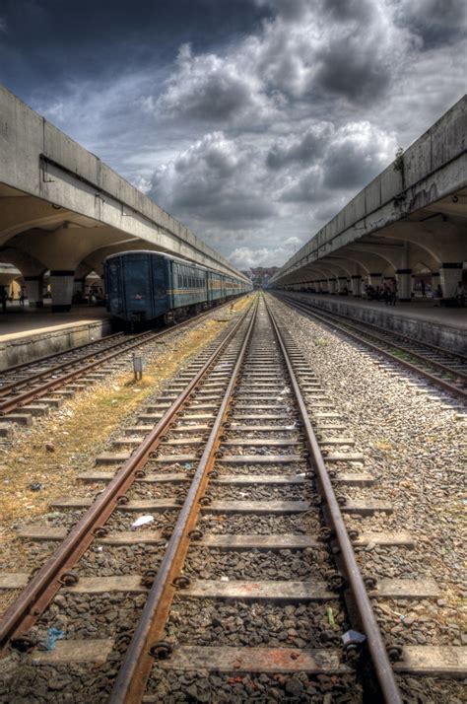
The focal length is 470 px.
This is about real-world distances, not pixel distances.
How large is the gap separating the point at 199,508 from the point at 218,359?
9612 mm

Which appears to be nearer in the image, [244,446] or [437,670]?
[437,670]

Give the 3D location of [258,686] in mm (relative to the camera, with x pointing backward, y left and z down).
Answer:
(-2531, -134, 1789)

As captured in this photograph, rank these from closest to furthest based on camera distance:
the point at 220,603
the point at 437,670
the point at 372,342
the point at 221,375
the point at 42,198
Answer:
the point at 437,670 → the point at 220,603 → the point at 221,375 → the point at 42,198 → the point at 372,342

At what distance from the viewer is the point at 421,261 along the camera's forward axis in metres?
35.7

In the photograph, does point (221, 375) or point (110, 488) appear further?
point (221, 375)

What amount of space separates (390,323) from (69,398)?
1755 centimetres

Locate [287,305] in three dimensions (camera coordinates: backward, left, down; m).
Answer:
(-52.78, -5.99, -5.22)

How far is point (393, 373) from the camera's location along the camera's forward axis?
11656 millimetres

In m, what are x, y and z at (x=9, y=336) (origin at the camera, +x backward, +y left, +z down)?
(-14.92, 7.07, -0.48)

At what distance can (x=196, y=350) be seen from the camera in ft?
54.0

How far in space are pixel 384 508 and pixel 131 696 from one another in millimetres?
2903

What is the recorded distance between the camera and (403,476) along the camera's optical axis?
541 centimetres

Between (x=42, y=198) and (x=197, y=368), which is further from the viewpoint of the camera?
(x=42, y=198)

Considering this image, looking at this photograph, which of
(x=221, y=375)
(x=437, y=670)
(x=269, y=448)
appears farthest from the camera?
(x=221, y=375)

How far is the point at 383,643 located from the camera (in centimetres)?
267

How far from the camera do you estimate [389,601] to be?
3.24 metres

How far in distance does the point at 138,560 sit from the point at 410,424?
514 centimetres

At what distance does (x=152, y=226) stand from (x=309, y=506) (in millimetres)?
27859

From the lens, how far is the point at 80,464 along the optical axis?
610 centimetres

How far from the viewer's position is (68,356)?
1511 cm

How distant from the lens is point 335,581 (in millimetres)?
3346

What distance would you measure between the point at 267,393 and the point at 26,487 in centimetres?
515
